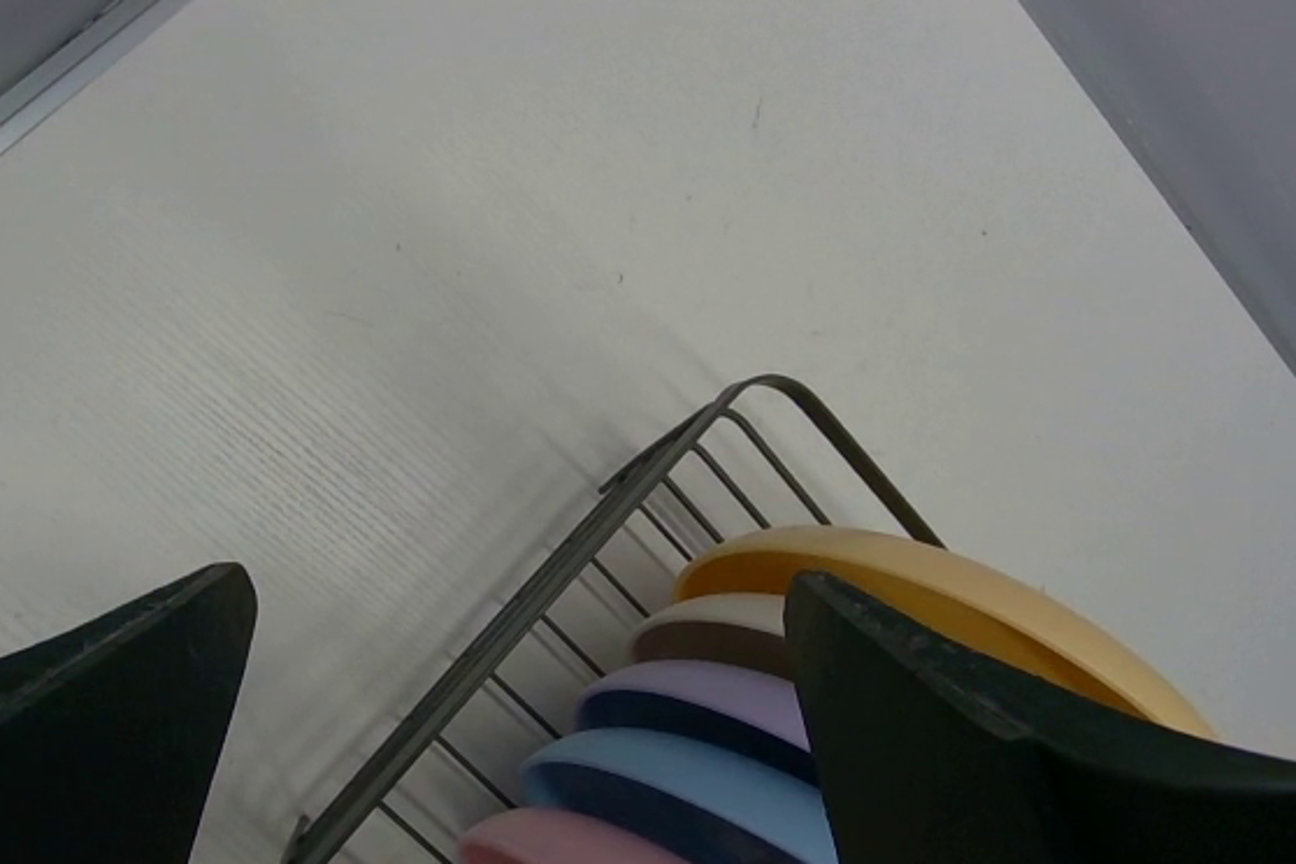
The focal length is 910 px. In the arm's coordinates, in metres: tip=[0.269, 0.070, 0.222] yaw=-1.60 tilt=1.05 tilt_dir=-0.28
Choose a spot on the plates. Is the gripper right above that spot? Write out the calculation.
Plates: pixel (677, 802)
Spot straight below the gripper: (320, 582)
Error right in the image: about 0.069 m
Error up in the image: about -0.055 m
Image right, in the arm's axes = (cos(yaw), sin(yaw)) = (cos(-1.60), sin(-1.60)) = (-0.029, -1.000)
Image up, in the arm's axes = (-sin(yaw), cos(yaw)) = (1.000, -0.029)
Move = error right * image right + error up * image up = 0.069 * (-0.029, -1.000) + (-0.055) * (1.000, -0.029) = (-0.057, -0.067) m
New position = tip + move = (0.269, 0.070) + (-0.057, -0.067) = (0.212, 0.003) m
Length of the move = sqrt((-0.057)^2 + (-0.067)^2) = 0.088 m
Lined up (within 0.02 m)? 0.088 >= 0.02, so no
